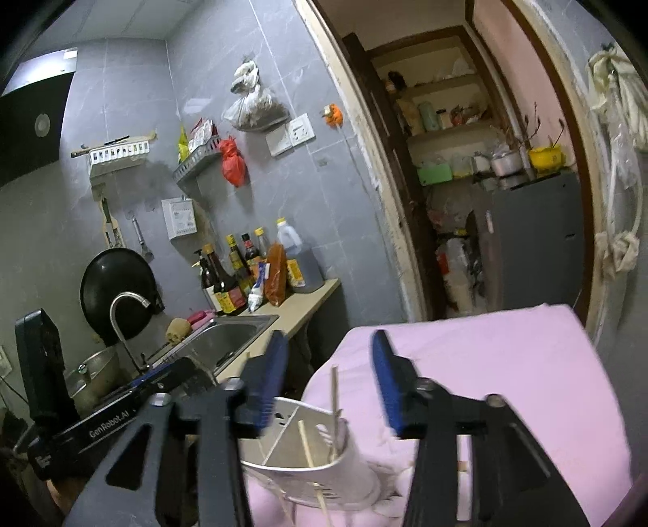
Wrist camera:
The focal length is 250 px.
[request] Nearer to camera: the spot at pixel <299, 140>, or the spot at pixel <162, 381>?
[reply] the spot at pixel <162, 381>
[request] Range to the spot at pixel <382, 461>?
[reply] 0.222 m
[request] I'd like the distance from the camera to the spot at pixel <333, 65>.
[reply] 0.558 m
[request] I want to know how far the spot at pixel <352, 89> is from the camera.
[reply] 0.581 m
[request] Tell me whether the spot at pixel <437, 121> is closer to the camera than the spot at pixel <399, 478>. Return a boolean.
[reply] false
